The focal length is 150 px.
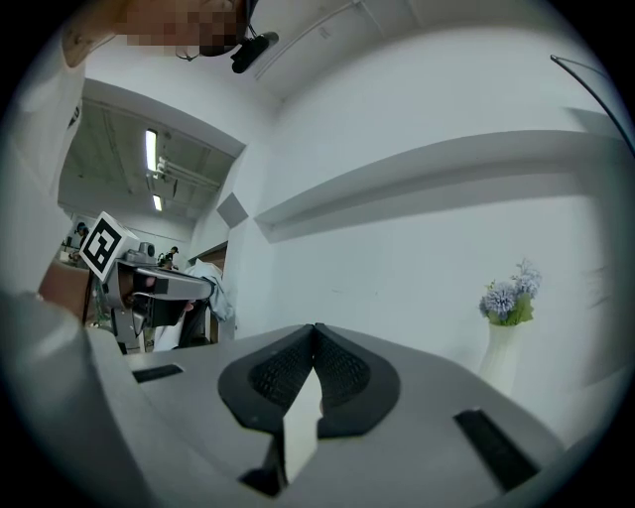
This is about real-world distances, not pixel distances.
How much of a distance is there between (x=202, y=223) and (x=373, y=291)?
12.700 ft

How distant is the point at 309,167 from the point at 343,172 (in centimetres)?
23.6

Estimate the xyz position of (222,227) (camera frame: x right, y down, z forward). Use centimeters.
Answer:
(-116.3, -28.7, 162.3)

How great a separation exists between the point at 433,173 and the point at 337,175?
375 millimetres

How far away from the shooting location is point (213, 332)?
3.871 ft

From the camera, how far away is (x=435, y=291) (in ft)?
1.333

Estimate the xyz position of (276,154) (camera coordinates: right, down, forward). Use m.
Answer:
(-0.319, -0.729, 0.988)

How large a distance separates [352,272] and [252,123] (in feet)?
5.274

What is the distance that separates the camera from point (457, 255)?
1.245 feet

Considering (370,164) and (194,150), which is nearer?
(370,164)

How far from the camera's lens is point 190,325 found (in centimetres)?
43.5

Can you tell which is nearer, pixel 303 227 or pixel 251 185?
pixel 303 227

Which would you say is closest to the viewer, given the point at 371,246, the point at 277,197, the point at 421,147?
the point at 421,147

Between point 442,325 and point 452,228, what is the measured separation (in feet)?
1.049

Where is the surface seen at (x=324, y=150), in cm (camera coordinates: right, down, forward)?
(2.9, -48.6, 64.0)

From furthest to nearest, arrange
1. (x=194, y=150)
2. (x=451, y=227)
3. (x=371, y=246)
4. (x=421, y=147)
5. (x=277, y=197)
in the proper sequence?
(x=194, y=150) → (x=277, y=197) → (x=371, y=246) → (x=451, y=227) → (x=421, y=147)

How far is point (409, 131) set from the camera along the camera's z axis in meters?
0.386

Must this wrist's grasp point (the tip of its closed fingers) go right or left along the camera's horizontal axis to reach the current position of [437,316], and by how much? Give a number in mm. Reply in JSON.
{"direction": "right", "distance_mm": 384}

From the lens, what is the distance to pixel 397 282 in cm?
49.2

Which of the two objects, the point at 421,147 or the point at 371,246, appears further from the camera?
the point at 371,246

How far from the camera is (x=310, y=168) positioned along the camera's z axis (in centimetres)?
68.1

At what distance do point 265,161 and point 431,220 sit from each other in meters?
1.217

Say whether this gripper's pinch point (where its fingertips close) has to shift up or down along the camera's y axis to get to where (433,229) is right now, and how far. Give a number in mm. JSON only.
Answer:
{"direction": "up", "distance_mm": 128}

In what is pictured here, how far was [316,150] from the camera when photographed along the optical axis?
68.6cm

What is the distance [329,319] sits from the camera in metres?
0.630

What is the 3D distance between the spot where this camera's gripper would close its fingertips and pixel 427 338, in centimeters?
50.9

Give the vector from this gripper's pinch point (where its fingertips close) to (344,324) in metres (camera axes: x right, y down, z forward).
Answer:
(0.114, 0.253, 0.475)
